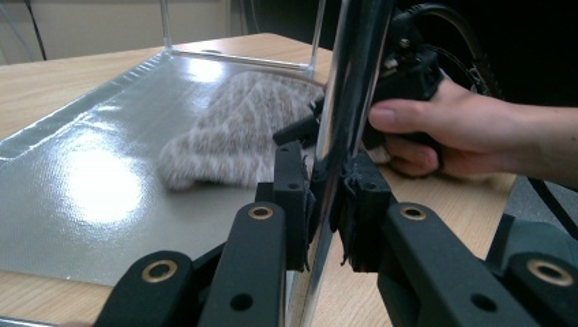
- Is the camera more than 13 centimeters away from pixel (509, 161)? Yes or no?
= yes
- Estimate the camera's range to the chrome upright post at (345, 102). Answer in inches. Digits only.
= 3.0
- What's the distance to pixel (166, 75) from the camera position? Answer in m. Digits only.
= 0.447
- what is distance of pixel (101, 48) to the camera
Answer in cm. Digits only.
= 145.0
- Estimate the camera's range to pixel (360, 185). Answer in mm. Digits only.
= 80
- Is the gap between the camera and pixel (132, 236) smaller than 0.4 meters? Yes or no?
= yes
